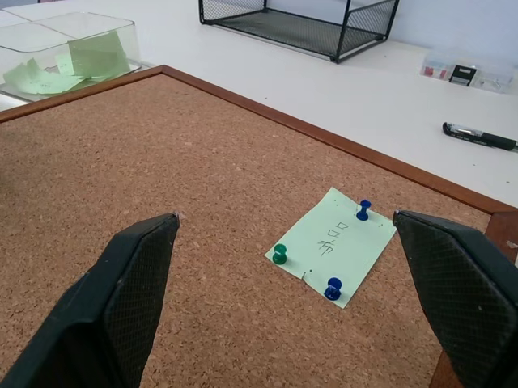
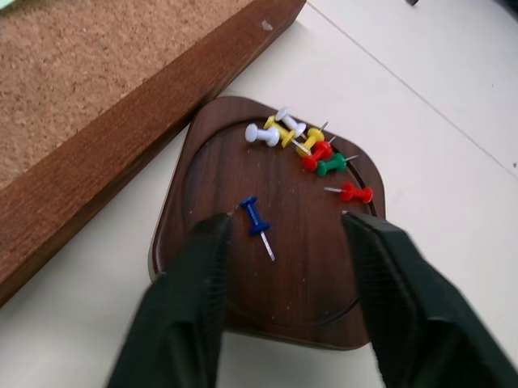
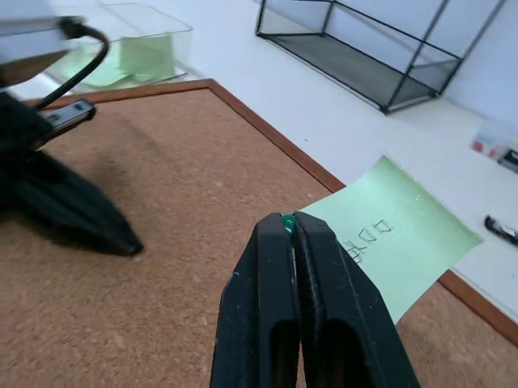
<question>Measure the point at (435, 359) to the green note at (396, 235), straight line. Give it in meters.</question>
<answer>0.104 metres</answer>
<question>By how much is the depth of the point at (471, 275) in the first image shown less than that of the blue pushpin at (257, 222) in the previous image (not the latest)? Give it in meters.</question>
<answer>0.050 metres</answer>
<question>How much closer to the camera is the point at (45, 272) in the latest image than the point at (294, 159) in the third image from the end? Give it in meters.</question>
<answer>0.092 metres</answer>
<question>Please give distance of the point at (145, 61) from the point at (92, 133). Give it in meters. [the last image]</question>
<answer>0.128 metres</answer>
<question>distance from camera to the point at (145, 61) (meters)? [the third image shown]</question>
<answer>0.340 metres</answer>
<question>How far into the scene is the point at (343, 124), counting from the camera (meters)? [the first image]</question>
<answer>0.324 metres</answer>
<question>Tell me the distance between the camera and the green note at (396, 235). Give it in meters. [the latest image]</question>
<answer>0.126 metres</answer>
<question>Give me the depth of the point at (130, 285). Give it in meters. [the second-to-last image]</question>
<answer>0.095 metres</answer>
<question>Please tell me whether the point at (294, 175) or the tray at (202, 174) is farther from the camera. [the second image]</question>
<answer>the point at (294, 175)</answer>
